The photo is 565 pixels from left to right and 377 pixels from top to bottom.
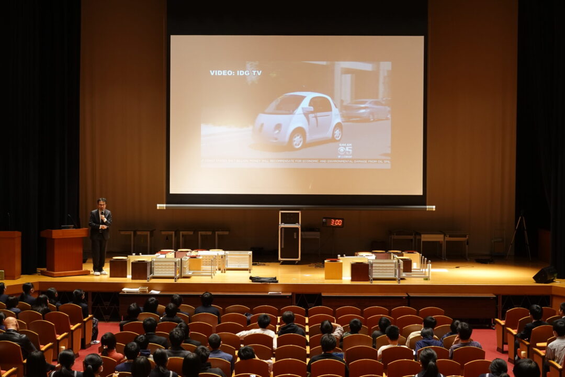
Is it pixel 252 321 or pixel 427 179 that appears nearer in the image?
pixel 252 321

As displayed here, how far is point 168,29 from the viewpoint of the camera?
12.9 meters

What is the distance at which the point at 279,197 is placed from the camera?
12977 millimetres

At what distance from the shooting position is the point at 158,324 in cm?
722

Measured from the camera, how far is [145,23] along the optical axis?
1440 centimetres

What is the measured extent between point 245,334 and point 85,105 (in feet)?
29.9

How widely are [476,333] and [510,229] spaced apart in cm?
515

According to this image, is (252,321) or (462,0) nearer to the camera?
(252,321)

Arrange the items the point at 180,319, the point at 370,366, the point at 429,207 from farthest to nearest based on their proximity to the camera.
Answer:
1. the point at 429,207
2. the point at 180,319
3. the point at 370,366

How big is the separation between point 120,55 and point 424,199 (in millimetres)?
7723

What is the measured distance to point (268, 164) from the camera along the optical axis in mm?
12961

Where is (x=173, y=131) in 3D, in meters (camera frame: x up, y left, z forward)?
(1.22, 2.32, 13.00)

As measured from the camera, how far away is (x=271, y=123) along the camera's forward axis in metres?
13.0

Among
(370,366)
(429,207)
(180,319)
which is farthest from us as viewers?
(429,207)

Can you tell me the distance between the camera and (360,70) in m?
12.9

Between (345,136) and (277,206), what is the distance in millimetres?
2050

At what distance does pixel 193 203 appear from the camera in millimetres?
13008

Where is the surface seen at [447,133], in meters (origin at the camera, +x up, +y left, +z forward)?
(1.30, -3.88, 14.40)

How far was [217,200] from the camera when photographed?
511 inches

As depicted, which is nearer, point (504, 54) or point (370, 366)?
point (370, 366)

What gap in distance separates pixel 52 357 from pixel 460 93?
422 inches

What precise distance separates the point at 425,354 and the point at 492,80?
1057 centimetres

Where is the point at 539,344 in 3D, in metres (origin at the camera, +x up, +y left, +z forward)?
(-1.79, -2.95, 7.03)
